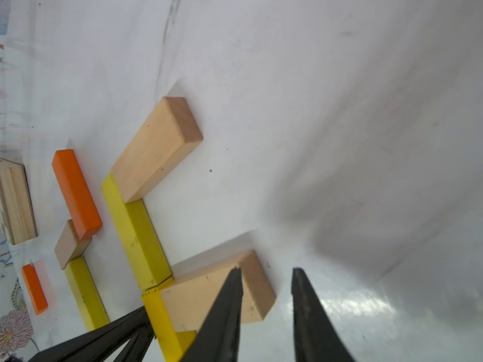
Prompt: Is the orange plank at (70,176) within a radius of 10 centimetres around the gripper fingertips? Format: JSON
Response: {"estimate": false}

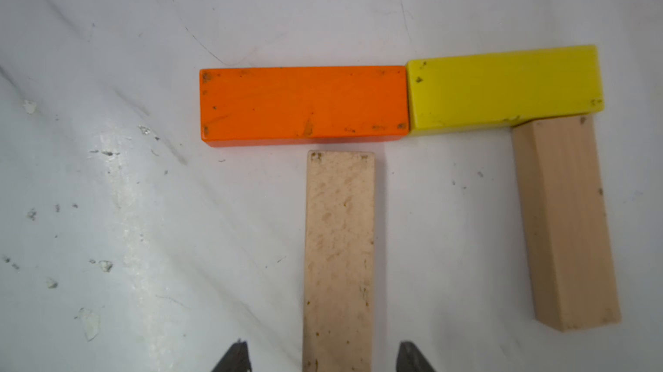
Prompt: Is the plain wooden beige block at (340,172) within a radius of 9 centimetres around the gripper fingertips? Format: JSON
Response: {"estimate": true}

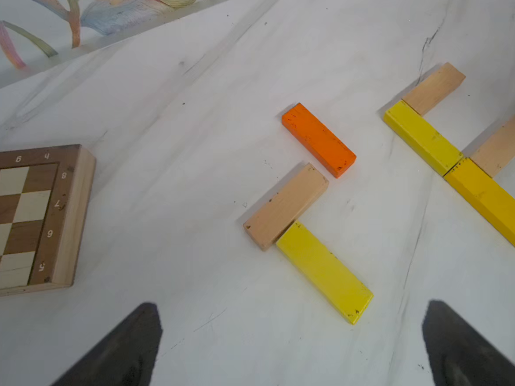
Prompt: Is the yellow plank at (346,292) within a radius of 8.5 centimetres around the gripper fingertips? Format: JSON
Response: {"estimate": false}

